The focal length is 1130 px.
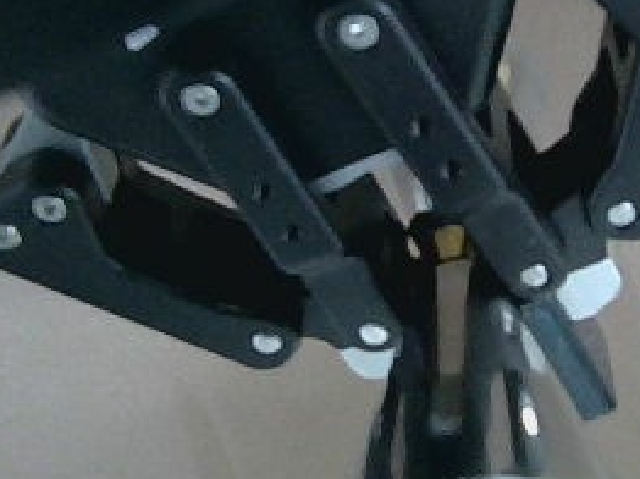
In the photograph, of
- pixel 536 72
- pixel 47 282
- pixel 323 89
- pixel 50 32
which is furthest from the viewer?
pixel 536 72

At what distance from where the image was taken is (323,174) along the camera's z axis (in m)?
0.137

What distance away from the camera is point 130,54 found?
0.127 metres

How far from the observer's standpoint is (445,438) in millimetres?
129

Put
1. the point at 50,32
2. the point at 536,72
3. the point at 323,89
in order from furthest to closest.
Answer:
the point at 536,72 > the point at 323,89 > the point at 50,32

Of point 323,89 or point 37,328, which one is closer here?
point 323,89

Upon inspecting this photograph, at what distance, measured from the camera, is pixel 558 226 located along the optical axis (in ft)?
0.476

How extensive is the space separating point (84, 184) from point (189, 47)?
0.030 m

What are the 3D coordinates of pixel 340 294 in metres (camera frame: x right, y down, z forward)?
(0.003, 0.007, 0.151)

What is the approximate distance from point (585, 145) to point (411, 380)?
0.037m

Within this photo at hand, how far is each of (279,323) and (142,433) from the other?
240mm

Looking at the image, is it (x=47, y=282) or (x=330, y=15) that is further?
(x=47, y=282)

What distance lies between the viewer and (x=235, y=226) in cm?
16.9

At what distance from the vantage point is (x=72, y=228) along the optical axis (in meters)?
0.147

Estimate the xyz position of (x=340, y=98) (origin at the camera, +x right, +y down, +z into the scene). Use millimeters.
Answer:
(2, -16, 128)

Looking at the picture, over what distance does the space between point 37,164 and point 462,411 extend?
0.199 ft

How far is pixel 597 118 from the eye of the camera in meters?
0.140

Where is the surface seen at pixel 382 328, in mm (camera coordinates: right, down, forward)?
(9, 12, 156)

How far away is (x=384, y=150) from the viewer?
0.134 meters

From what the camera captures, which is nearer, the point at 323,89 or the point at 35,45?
the point at 35,45

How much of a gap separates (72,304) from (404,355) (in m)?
0.243

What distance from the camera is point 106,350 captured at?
379 millimetres

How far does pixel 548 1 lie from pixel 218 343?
20.0 cm
